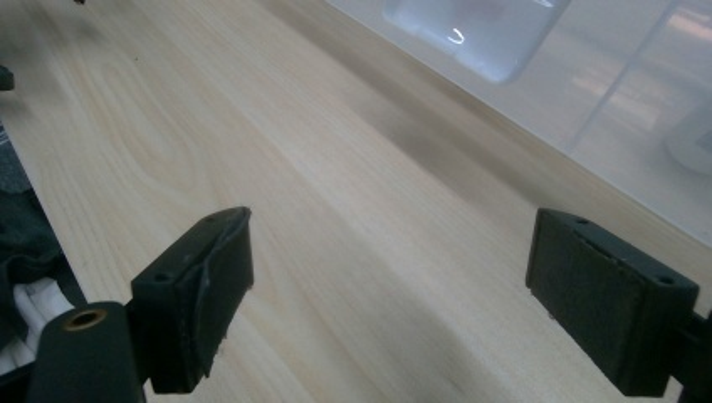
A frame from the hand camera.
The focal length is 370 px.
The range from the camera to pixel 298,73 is 223 millimeters.
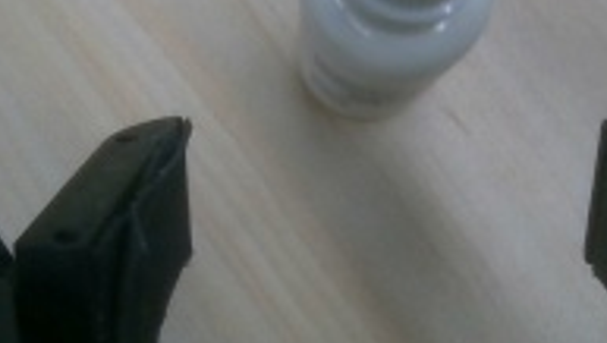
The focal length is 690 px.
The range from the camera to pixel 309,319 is 150 millimeters.
